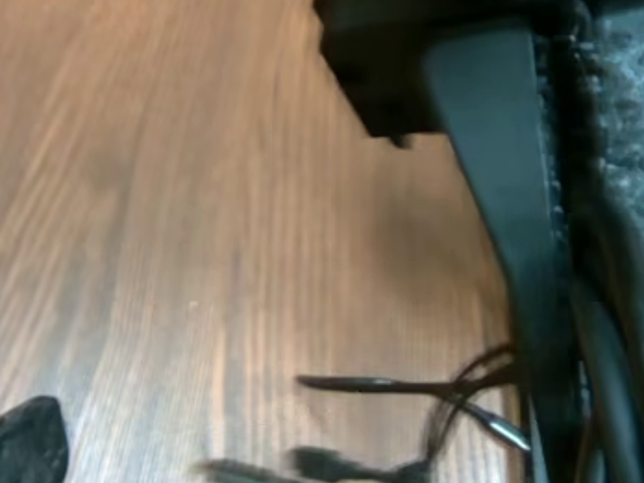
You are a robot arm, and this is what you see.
Prompt: Figure out the depth difference between the spot at pixel [71, 110] and the closer spot at pixel [432, 404]
A rough figure will do.
Response: 0.07 m

Prompt: Estimate the distance between the camera and the spot at pixel [609, 215]. A rough figure will do.
Response: 0.09 m

Prompt: Tell me how far it is between the spot at pixel [71, 110] and the spot at pixel [474, 359]. A rough figure will do.
Response: 0.36 m

Prompt: whats closer to the camera the spot at pixel [197, 10] or the spot at pixel [583, 145]
Response: the spot at pixel [583, 145]

Prompt: the depth at the spot at pixel [474, 359]? A rough figure will do.
Response: 0.42 m

